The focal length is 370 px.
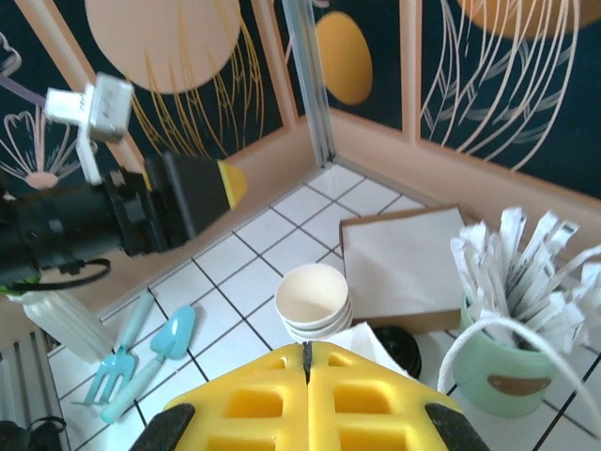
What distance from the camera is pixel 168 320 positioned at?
0.63 meters

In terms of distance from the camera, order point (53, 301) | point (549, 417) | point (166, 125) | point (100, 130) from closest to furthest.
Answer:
point (100, 130) < point (549, 417) < point (53, 301) < point (166, 125)

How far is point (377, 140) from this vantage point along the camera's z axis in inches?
31.09

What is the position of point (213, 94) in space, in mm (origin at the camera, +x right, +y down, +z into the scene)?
(-167, -261, 715)

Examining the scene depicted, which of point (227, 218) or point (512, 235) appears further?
point (227, 218)

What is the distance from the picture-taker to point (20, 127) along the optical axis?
54.8cm

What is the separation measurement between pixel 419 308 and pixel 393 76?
41.0 centimetres

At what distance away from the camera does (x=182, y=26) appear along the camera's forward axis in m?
0.63

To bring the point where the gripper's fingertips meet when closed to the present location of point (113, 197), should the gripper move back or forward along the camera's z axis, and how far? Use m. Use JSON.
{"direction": "forward", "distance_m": 0.153}

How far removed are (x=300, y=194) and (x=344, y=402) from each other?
771 mm

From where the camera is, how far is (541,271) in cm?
32.8

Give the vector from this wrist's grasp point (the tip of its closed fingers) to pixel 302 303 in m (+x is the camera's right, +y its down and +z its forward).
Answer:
(0.001, 0.058, 0.374)

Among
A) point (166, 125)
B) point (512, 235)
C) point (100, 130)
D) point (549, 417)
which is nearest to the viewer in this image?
point (100, 130)

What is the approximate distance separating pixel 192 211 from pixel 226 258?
49.2cm

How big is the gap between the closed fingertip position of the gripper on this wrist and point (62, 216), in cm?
22.8

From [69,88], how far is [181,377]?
0.48m

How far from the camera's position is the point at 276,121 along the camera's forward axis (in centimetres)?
83.3

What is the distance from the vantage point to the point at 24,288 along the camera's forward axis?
25.6cm

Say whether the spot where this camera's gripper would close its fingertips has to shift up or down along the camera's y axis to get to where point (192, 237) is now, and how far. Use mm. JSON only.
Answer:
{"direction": "up", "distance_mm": 29}

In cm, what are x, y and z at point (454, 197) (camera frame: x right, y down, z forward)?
(29.4, -6.0, 70.6)

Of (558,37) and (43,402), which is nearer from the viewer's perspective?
(558,37)

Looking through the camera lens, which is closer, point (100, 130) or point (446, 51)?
point (100, 130)

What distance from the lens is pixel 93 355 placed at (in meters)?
0.61

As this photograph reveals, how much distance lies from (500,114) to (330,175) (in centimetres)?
39.4

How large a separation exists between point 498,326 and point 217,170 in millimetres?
272

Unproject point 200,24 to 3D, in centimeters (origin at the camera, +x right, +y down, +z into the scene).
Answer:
(-17.5, -35.8, 64.5)

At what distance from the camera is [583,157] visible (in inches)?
19.04
